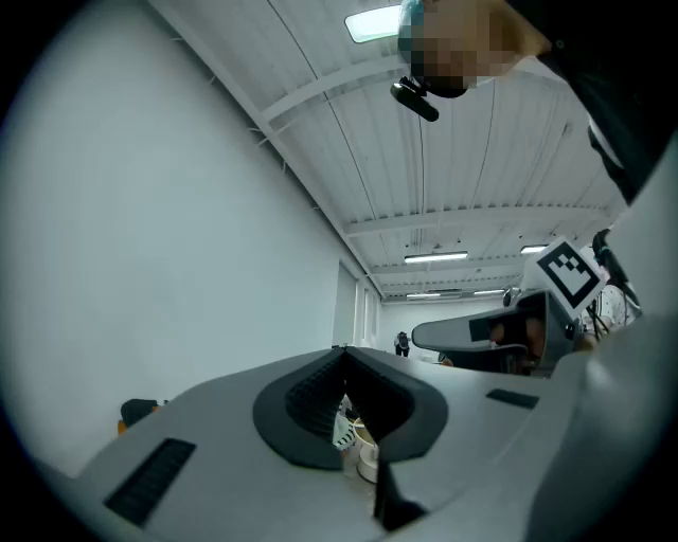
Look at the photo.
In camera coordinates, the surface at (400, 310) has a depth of 5419 mm.
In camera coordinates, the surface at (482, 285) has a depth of 4225 mm.
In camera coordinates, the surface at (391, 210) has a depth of 2245 mm.
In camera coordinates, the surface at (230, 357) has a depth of 874 mm.
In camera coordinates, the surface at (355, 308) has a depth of 4007 mm.
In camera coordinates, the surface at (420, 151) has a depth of 1363 mm.
